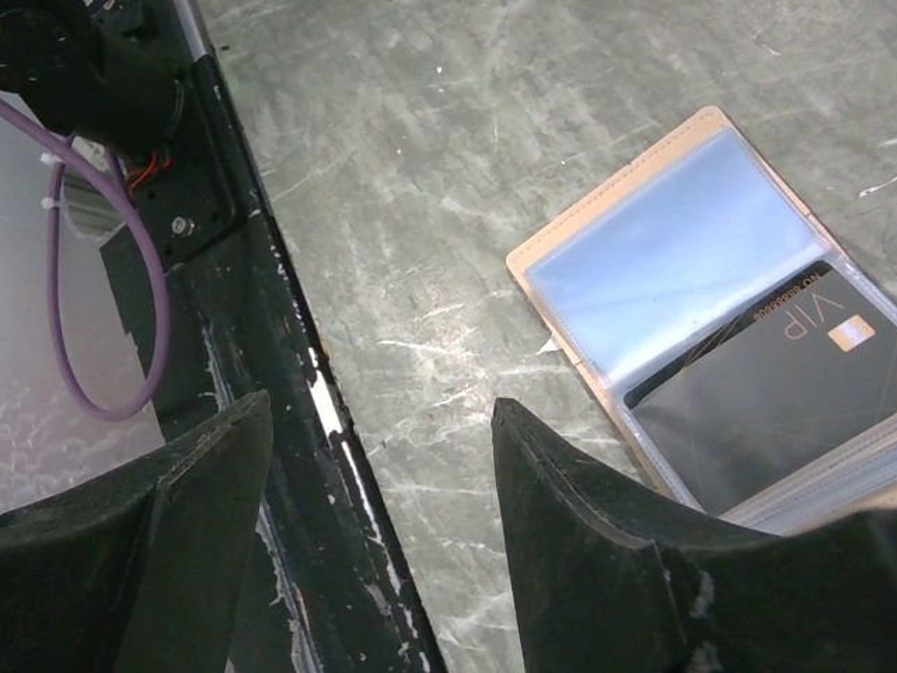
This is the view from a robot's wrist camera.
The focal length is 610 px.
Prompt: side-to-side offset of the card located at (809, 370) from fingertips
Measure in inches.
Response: 5.7 inches right

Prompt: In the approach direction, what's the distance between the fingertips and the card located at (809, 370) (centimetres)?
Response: around 4.3 centimetres

